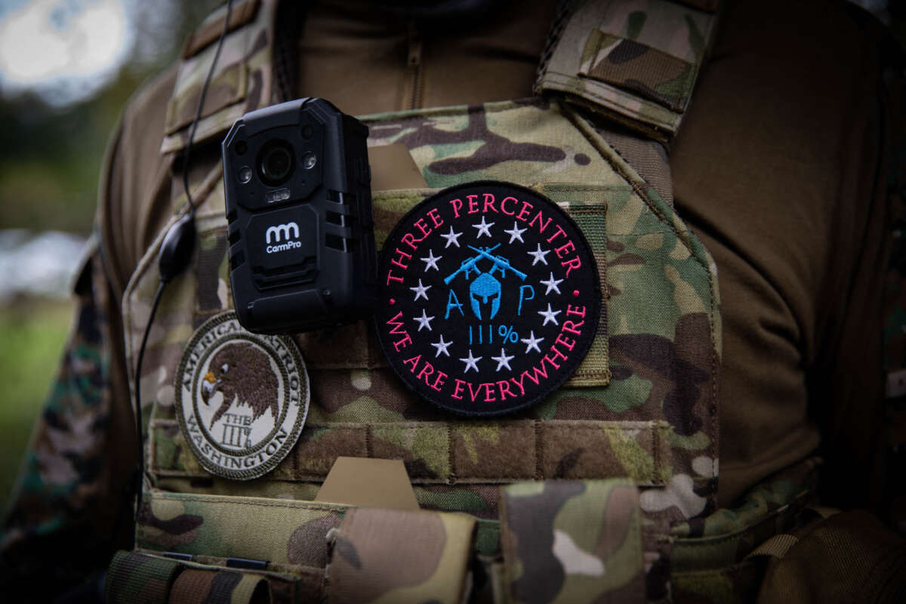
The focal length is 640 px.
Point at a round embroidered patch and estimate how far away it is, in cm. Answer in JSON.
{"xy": [485, 297], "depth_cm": 25.3}
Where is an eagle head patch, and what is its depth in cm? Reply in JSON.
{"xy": [240, 399], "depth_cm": 27.8}
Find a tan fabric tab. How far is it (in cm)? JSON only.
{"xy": [368, 484], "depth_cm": 26.2}
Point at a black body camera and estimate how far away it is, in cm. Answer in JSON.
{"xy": [299, 218], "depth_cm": 24.7}
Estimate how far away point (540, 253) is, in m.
0.253
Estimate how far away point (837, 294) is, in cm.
29.3
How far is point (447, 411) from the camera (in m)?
0.254
